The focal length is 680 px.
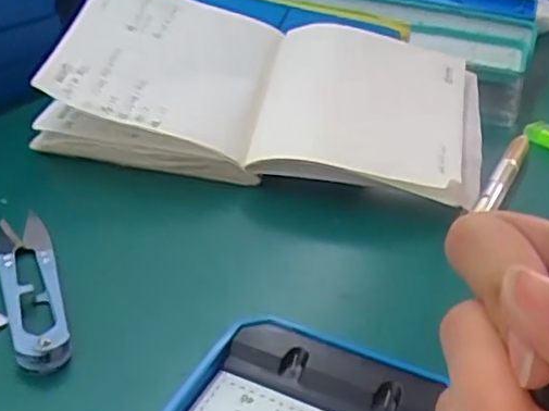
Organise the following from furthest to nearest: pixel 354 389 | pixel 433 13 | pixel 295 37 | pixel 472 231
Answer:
pixel 433 13
pixel 295 37
pixel 354 389
pixel 472 231

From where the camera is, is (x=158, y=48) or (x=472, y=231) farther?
(x=158, y=48)

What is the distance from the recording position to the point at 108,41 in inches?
15.48

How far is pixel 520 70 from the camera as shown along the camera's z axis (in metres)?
0.505

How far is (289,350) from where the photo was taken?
0.805 feet

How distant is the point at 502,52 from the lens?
0.533 m

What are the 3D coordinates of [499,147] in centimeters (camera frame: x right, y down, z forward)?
(15.7, -4.1, 47.6)

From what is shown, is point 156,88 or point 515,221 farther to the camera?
point 156,88

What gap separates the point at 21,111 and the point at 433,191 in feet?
0.808

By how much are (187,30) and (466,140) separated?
183mm

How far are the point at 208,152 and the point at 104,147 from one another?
60mm

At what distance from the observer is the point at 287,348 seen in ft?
0.806

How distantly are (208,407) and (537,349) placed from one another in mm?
127

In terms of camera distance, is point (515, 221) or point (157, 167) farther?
point (157, 167)

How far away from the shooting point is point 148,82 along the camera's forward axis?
1.272ft

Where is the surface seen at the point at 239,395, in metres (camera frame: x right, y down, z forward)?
(-0.012, 0.065, 0.233)

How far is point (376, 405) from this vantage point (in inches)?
9.07

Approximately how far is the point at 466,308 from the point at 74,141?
274 mm

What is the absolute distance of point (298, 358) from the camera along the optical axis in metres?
0.244

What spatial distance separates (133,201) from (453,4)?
370mm

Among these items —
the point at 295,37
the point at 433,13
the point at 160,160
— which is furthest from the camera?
the point at 433,13

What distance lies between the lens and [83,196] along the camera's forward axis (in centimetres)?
37.1

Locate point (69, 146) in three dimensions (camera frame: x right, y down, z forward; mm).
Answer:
(-113, -33, 379)
